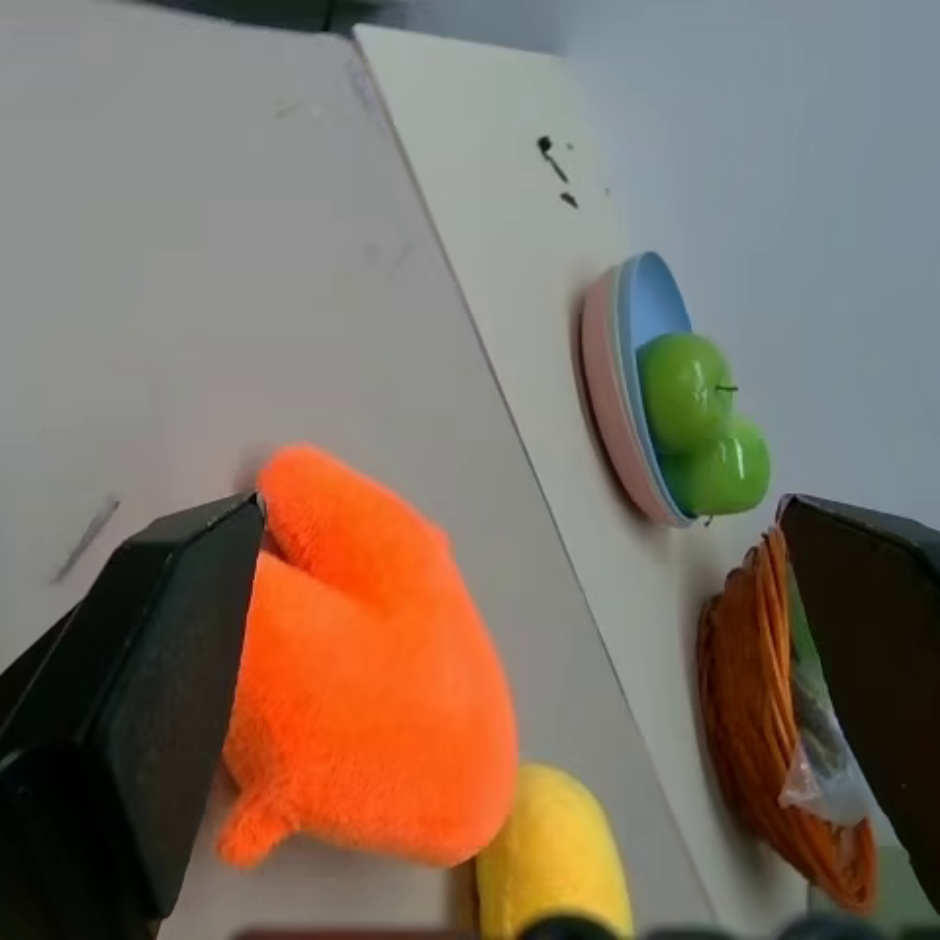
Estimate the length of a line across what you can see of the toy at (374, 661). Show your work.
True span ≈ 9.0 cm
Endpoints: (366, 848), (382, 488)
Span in the image = √((382 − 366)² + (848 − 488)²) = 360 px
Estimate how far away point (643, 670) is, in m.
0.430
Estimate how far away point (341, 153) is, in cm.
30.0
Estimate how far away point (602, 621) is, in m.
0.400
